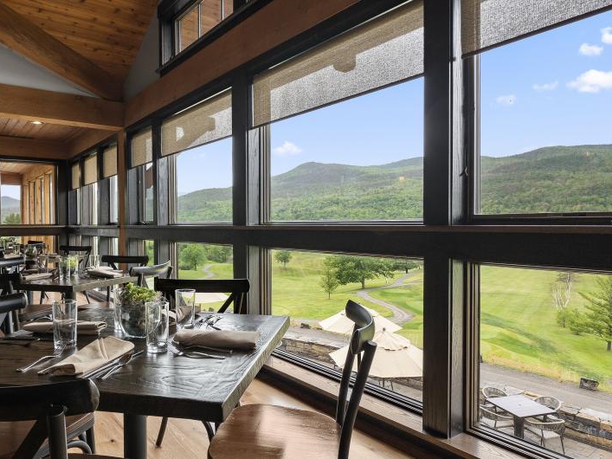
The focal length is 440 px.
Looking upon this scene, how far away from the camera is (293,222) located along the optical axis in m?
3.20

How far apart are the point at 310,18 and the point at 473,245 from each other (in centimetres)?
170

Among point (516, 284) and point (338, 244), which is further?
point (338, 244)

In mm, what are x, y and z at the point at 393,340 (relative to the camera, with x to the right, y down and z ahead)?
(485, 623, 2522)

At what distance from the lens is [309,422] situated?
1633mm

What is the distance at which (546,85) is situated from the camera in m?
1.90

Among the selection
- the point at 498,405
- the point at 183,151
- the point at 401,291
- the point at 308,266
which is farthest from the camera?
the point at 183,151

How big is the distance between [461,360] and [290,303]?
1464mm

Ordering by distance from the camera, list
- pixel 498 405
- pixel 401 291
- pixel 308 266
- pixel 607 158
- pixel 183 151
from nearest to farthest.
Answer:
pixel 607 158 < pixel 498 405 < pixel 401 291 < pixel 308 266 < pixel 183 151

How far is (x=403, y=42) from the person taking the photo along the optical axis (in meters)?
2.30

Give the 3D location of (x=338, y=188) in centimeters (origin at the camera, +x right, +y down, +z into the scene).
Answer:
(21, -27, 288)

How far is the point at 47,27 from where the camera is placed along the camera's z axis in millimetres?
4905

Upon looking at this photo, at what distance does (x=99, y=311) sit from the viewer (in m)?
2.02

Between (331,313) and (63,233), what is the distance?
23.0 ft

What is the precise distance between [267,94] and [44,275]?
7.43 feet

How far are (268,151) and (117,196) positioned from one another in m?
3.67

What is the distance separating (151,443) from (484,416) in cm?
164

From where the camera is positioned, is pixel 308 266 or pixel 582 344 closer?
pixel 582 344

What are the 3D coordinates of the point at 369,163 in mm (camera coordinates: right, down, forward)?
(371, -395, 2673)

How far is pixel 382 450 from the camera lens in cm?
223

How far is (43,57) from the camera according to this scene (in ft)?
16.1

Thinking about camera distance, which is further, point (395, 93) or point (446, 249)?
point (395, 93)

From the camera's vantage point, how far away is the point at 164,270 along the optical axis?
3018 mm
